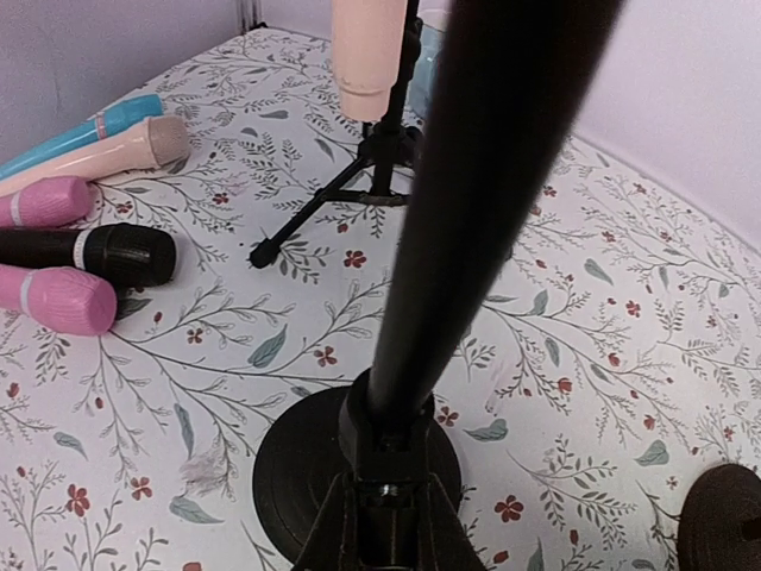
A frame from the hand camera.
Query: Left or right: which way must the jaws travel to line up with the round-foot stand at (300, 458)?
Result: left
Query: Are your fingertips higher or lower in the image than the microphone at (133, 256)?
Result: lower
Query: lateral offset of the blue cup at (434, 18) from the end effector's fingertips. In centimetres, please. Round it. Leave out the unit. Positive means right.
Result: +5
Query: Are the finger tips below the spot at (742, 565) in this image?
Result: no
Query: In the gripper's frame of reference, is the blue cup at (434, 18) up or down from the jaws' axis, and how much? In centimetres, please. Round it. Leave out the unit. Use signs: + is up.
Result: +18
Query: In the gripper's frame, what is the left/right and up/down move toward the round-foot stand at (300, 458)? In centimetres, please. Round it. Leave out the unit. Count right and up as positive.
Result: -4, -8
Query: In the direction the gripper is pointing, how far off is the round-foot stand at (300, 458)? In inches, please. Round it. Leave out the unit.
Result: 3
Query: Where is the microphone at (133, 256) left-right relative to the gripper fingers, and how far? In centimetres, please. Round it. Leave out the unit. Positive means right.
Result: -16
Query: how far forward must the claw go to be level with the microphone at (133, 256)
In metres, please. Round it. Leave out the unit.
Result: 0.15
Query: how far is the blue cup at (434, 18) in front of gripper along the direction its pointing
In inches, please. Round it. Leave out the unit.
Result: 15
